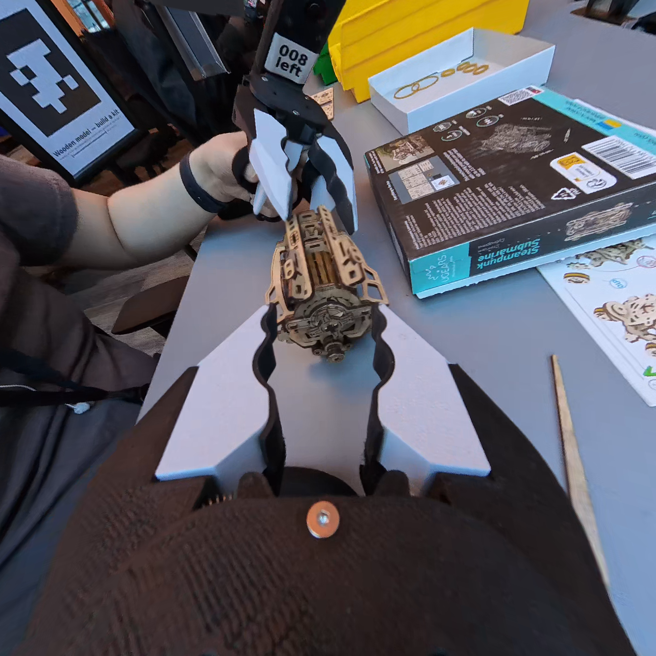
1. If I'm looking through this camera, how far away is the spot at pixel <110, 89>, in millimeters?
644 mm
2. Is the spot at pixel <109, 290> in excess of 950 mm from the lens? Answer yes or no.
yes
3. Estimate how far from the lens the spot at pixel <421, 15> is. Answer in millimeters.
397 mm
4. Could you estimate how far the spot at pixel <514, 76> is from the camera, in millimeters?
315 mm
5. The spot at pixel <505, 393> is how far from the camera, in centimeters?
16.1 cm
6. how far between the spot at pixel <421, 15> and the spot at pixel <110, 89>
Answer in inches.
27.4 in
